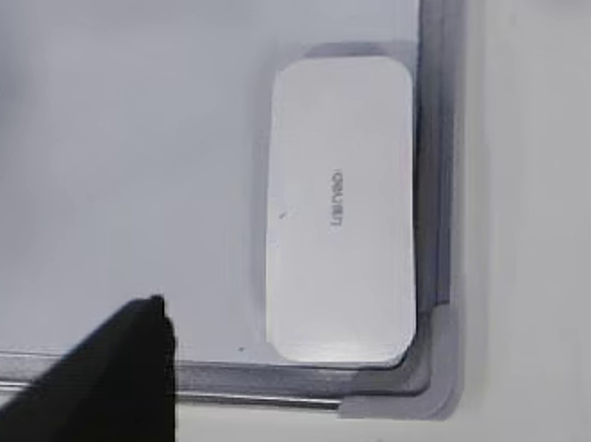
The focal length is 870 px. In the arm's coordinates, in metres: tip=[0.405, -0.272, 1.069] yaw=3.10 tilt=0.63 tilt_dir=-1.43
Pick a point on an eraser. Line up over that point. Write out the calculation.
Eraser: at (343, 209)
Spot straight below the gripper: (454, 339)
Gap right in the picture ≈ -0.048 m
Gap up in the picture ≈ 0.057 m
Picture right, in the arm's axes = (cos(yaw), sin(yaw)) = (cos(3.10), sin(3.10)) = (-0.999, 0.042)
Picture up, in the arm's axes = (-sin(yaw), cos(yaw)) = (-0.042, -0.999)
Move = gap right × picture right + gap up × picture up = -0.048 × (-0.999, 0.042) + 0.057 × (-0.042, -0.999) = (0.046, -0.059) m
New position = tip + move = (0.405, -0.272) + (0.046, -0.059) = (0.451, -0.331) m
Length of the move = √(0.046² + (-0.059)²) = 0.075 m
Lined up to begin with (within 0.02 m)? 0.075 ≥ 0.02, so no
